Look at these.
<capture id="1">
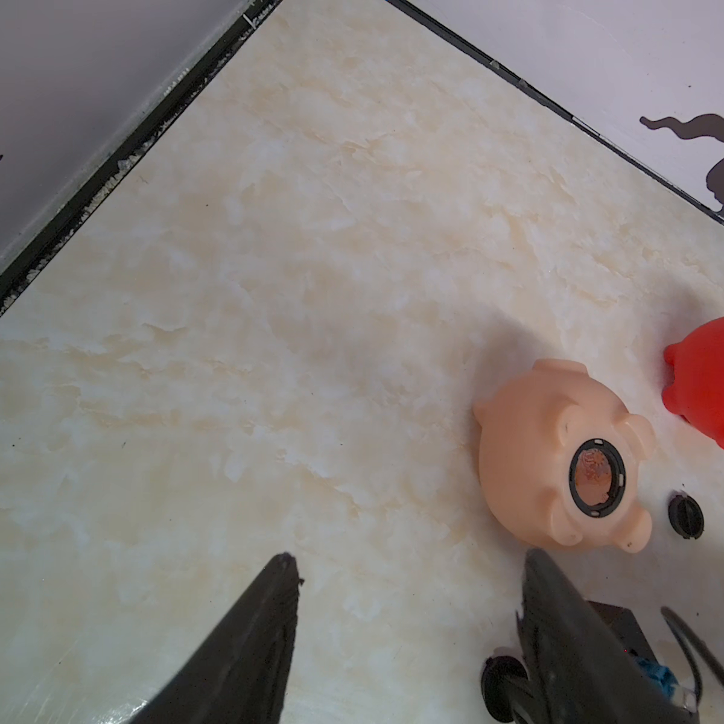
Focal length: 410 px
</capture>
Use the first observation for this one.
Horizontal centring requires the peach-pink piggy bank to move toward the left.
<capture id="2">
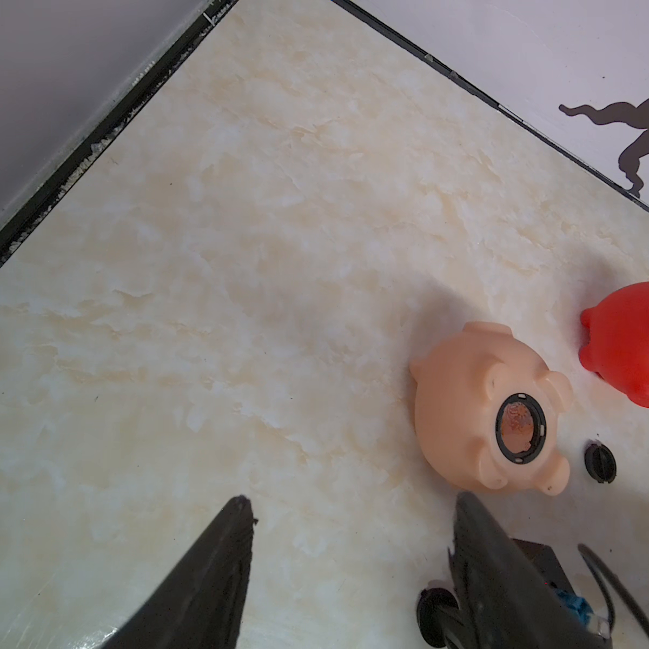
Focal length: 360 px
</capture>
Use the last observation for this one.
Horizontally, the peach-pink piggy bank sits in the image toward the right.
